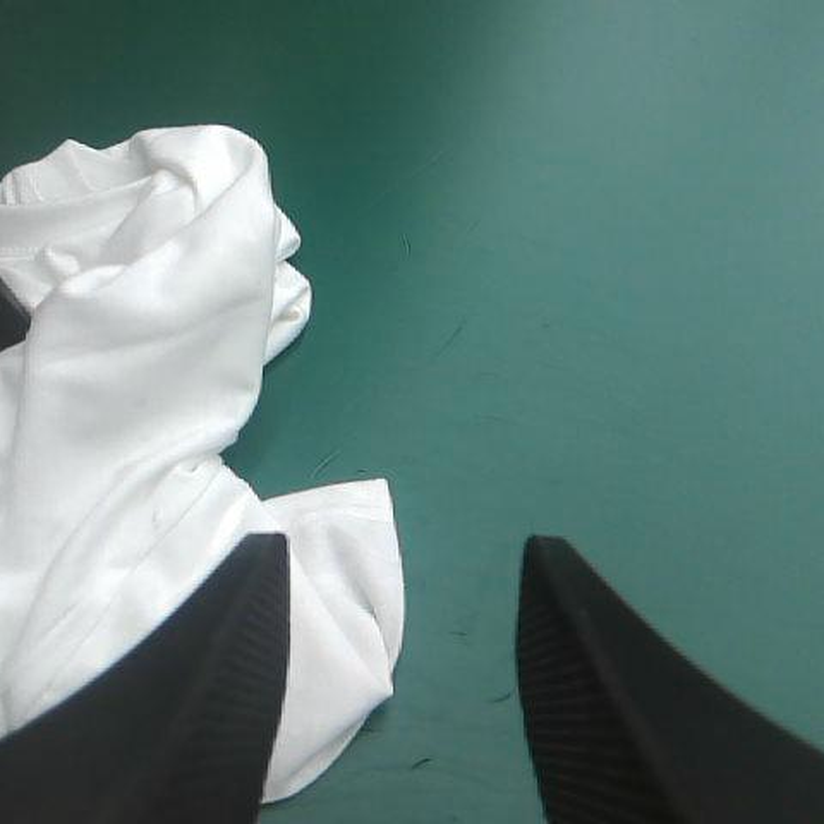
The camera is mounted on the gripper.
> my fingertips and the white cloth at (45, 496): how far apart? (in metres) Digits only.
0.176
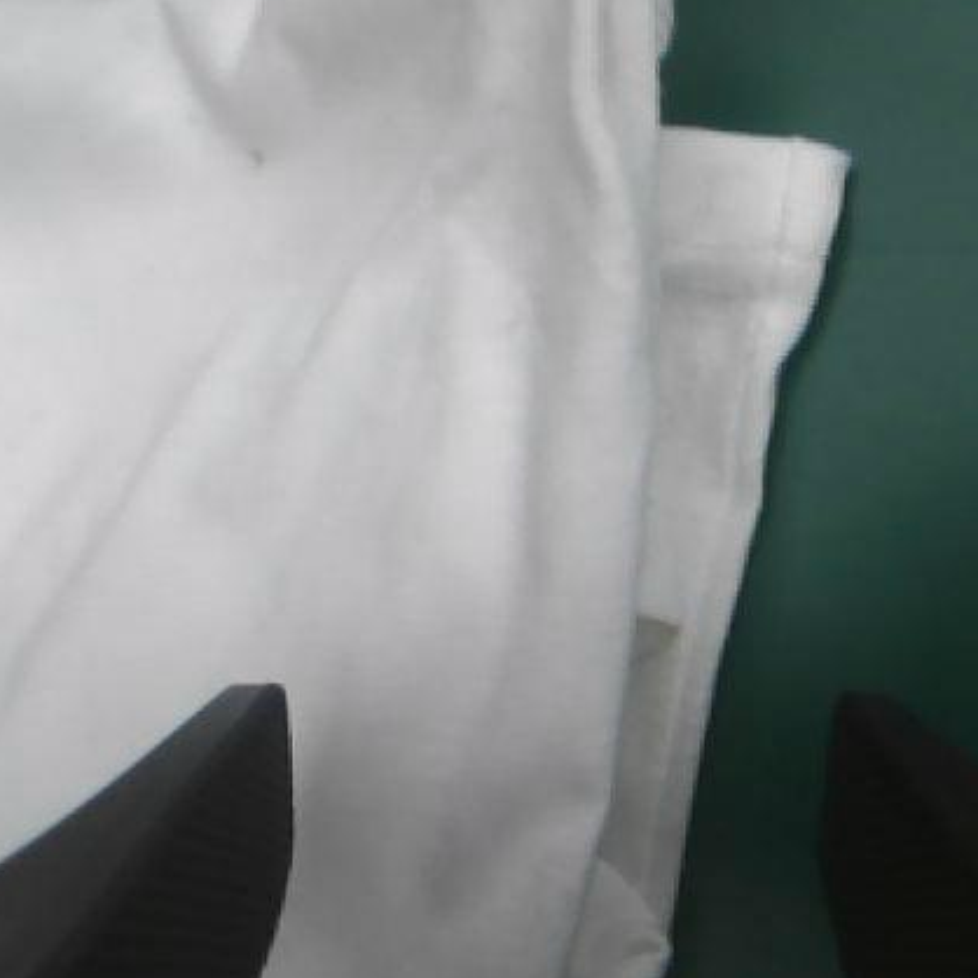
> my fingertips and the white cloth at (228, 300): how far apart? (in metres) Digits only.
0.097
